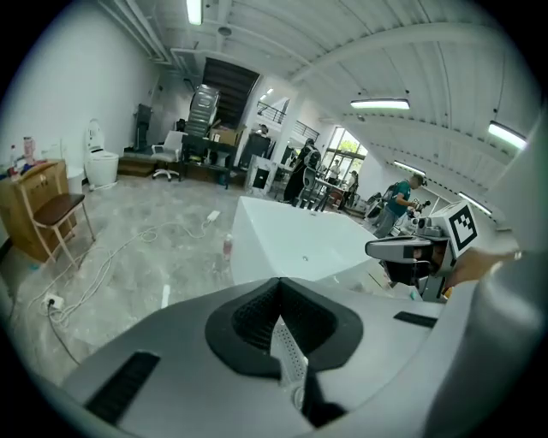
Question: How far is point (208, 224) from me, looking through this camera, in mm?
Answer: Somewhere near 1457mm.

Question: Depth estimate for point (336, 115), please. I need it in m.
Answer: 2.908m, roughly.

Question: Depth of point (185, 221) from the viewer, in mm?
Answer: It's 1327mm away.

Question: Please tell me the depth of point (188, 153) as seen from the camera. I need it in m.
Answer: Its depth is about 2.304m.

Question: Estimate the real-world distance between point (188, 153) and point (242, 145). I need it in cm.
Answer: Just about 128.9cm.

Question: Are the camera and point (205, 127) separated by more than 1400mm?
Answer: Yes

